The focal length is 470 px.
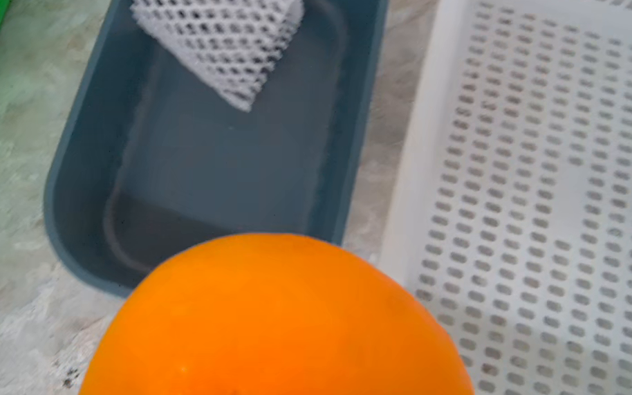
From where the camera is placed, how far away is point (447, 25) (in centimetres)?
23.5

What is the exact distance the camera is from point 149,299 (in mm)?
79

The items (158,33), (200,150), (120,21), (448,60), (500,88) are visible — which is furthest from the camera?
(500,88)

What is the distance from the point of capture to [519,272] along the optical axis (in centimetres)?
32.2

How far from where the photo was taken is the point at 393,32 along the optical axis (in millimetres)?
352

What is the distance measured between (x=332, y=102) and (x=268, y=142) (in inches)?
2.12

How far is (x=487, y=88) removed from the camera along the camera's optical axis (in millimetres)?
343

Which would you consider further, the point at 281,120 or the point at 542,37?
the point at 542,37

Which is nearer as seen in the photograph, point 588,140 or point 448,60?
point 448,60

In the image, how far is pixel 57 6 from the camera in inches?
13.11

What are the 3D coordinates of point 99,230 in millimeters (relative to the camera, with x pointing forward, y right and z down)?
(295, -144, 20)

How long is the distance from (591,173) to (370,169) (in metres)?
0.148

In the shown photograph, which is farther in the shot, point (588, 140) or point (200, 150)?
point (588, 140)

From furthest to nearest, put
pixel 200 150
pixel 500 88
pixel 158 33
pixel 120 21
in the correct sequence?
1. pixel 500 88
2. pixel 200 150
3. pixel 158 33
4. pixel 120 21

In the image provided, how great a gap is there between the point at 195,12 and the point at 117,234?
14.7 cm

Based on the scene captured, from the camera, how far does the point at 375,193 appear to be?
0.329 m

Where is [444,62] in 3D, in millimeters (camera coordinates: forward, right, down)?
(229, 60, -61)

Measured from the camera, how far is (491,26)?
352 millimetres

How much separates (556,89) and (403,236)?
0.684ft

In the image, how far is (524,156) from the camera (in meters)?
0.338

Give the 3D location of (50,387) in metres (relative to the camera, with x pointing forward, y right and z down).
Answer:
(0.283, -0.168, 0.111)

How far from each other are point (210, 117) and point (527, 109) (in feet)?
0.732

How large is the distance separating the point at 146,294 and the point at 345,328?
34mm
